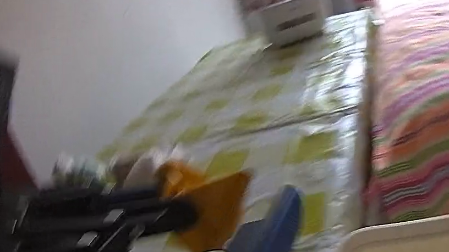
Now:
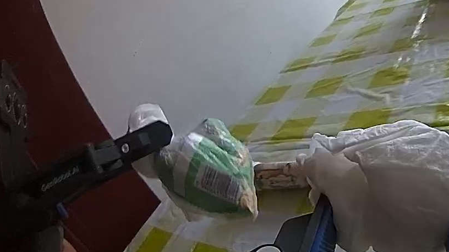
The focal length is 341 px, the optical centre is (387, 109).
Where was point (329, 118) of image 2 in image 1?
[169, 135]
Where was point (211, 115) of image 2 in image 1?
[91, 148]
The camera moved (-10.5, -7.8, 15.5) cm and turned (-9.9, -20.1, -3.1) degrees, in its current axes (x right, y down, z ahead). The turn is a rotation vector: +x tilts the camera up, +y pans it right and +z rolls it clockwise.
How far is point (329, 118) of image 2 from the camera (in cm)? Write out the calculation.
Match in image 1: (169, 135)
Lens distortion: too large to triangulate
Depth by eye ≈ 43.9 cm
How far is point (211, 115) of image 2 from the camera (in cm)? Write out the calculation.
Match in image 1: (91, 148)
Lens distortion: too large to triangulate
Depth by eye ≈ 71.3 cm
